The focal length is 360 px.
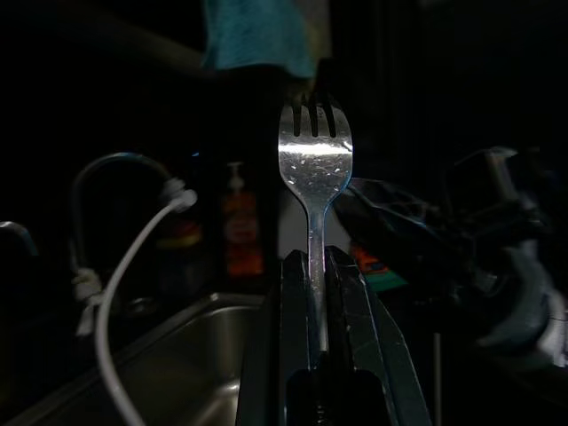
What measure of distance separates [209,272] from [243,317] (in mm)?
145

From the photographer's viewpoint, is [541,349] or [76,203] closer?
[541,349]

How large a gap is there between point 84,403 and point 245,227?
445 millimetres

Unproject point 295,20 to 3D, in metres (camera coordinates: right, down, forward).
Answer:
(0.008, -0.315, 0.589)

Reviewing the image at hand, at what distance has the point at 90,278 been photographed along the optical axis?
535mm

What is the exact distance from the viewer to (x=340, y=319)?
0.079 meters

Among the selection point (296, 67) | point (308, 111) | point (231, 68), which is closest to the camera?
point (308, 111)

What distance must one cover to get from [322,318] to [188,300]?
695 millimetres

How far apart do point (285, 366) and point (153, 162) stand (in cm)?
58.1

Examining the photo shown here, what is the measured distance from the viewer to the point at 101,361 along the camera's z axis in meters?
0.394

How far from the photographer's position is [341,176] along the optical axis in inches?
4.82

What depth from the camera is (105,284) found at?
0.552 meters

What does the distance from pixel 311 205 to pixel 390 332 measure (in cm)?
5.2

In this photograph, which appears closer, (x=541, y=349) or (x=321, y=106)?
(x=321, y=106)

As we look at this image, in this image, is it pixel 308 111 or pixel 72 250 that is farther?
pixel 72 250

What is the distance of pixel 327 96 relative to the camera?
0.142m

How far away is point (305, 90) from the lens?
2.323 feet

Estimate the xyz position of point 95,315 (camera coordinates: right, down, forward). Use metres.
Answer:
(-0.294, 0.158, 0.532)

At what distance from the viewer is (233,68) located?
1.615 feet

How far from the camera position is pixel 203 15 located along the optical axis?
0.444m

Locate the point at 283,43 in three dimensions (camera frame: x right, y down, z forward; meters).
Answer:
(-0.010, -0.262, 0.558)

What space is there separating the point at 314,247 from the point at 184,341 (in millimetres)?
613

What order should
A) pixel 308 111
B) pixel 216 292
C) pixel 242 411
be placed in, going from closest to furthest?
pixel 242 411, pixel 308 111, pixel 216 292
